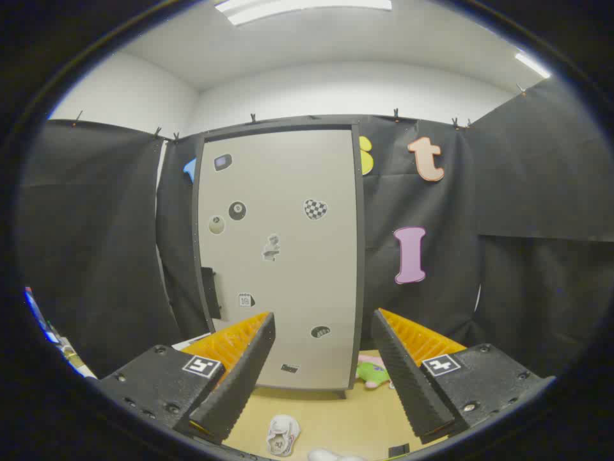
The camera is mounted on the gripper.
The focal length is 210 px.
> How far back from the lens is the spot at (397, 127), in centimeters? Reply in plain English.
The distance between the lens and the spot at (397, 127) is 86.6 cm.
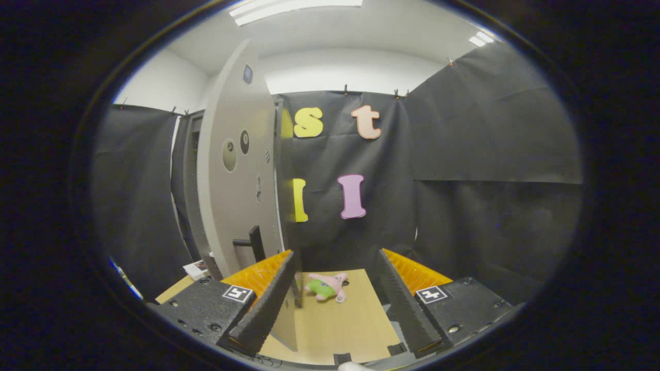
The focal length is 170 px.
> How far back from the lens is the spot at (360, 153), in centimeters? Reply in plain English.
The distance between the lens and the spot at (360, 153) is 111.8 cm.
